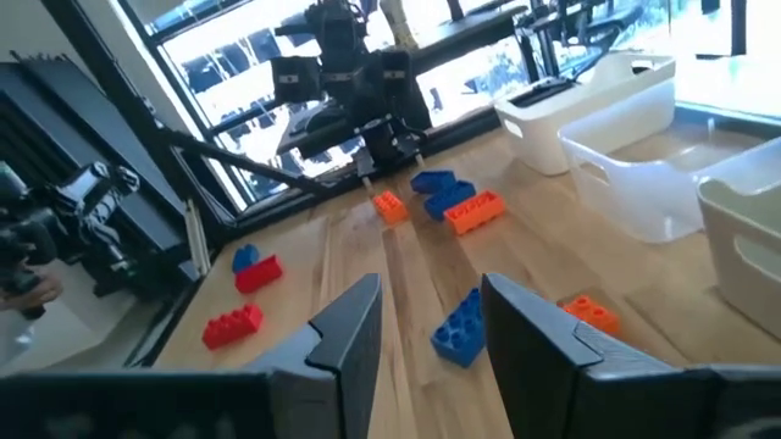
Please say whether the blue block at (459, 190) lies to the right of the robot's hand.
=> yes
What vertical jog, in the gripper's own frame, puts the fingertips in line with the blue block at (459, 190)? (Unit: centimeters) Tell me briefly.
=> Move the gripper 9.0cm down.
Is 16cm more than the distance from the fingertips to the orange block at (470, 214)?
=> no
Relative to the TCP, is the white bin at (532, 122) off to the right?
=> yes
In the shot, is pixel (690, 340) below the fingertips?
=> Yes.
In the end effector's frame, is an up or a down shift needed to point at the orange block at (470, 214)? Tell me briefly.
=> Move down.
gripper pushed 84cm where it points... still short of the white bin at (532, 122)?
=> no
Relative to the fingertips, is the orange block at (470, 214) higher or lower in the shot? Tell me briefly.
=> The orange block at (470, 214) is higher in the shot.
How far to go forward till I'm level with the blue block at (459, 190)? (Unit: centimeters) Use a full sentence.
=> Ignoring sideways offset, the blue block at (459, 190) is ahead of the fingertips along the gripper's axis by 40.2cm.
